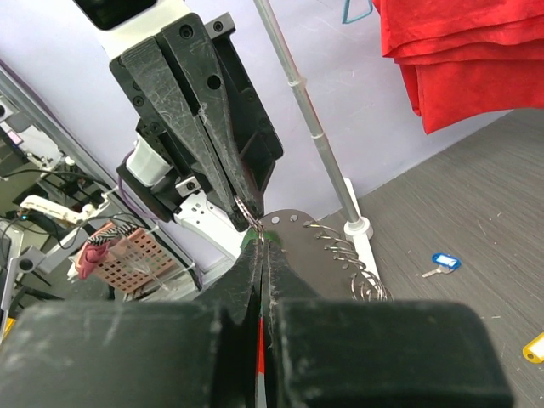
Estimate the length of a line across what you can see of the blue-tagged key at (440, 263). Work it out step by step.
Physical span ≈ 3.6 cm
Opposite edges: (438, 252), (442, 272)
Span in pixels = √((442 − 438)² + (272 − 252)²) = 20 px
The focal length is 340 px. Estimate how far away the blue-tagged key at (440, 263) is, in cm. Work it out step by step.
Depth = focal length × physical span ÷ span in pixels = 340 × 3.6 ÷ 20 = 61.2 cm
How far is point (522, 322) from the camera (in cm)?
45.0
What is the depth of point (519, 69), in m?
0.507
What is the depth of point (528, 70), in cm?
50.0
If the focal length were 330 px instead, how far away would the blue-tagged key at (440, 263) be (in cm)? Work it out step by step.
Depth = focal length × physical span ÷ span in pixels = 330 × 3.6 ÷ 20 = 59.4 cm
